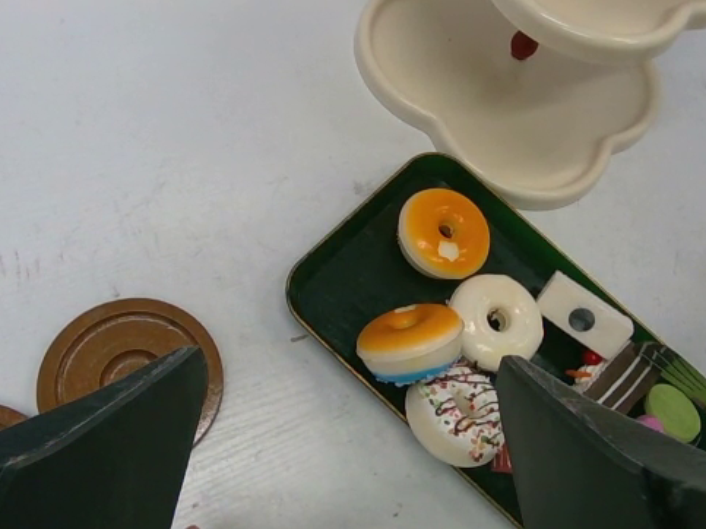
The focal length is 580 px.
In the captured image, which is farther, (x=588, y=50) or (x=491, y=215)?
(x=491, y=215)

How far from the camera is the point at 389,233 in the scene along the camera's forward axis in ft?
1.426

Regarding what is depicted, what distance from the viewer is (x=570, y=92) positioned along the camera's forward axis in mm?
523

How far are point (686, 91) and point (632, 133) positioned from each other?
4.34 inches

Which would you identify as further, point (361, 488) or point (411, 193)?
point (411, 193)

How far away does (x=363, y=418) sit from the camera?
379 mm

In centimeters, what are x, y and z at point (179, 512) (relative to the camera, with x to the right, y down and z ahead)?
(-10.4, 14.8, 33.7)

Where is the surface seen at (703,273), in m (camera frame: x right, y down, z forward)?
(0.300, 0.008, 0.480)

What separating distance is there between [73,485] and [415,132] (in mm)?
429

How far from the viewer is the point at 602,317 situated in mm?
394

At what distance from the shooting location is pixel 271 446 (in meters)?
0.362

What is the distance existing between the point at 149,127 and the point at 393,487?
310mm

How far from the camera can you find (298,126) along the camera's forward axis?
1.506ft

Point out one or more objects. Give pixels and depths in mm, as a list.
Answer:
- tray [342, 284]: 412 mm

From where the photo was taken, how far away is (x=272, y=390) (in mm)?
375

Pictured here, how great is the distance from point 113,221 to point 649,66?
49.5cm

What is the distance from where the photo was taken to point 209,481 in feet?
1.139

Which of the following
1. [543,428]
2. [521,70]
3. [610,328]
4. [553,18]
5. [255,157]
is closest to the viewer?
[543,428]
